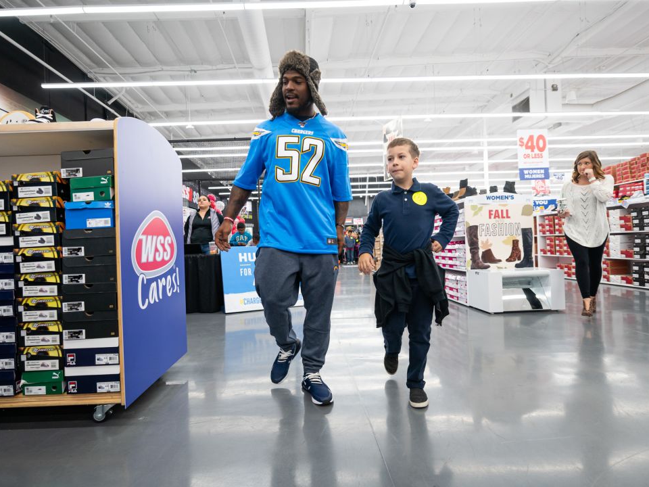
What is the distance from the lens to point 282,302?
68.0 inches

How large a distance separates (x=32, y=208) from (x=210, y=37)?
7420mm

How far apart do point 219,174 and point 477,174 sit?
46.9 feet

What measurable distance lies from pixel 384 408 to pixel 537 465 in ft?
2.03

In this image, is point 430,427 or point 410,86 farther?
point 410,86

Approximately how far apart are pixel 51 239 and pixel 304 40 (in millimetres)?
7620

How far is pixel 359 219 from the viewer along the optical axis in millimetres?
23558

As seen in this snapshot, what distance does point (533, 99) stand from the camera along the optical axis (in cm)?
1006

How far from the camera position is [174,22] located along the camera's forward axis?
23.1 feet

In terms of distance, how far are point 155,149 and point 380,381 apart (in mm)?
1788

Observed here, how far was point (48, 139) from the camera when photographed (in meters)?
1.81

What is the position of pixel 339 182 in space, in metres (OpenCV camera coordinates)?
(0.07, -0.29, 1.81)

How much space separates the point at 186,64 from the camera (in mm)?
8765

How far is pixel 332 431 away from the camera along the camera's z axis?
57.8 inches

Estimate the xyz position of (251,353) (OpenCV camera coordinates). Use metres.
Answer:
(-0.54, 0.80, 2.68)

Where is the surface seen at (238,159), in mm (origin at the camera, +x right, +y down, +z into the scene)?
(-2263, -2197, 9652)

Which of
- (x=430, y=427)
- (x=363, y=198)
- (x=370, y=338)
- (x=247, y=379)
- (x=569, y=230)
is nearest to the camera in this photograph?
(x=430, y=427)

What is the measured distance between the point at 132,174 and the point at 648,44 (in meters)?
11.4

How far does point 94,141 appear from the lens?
1867mm

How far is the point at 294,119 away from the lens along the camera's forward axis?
69.8 inches

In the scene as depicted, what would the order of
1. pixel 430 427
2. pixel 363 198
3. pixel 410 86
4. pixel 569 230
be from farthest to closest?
pixel 363 198 > pixel 410 86 > pixel 569 230 > pixel 430 427

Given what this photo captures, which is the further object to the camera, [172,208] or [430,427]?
[172,208]

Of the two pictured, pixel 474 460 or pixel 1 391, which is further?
pixel 1 391
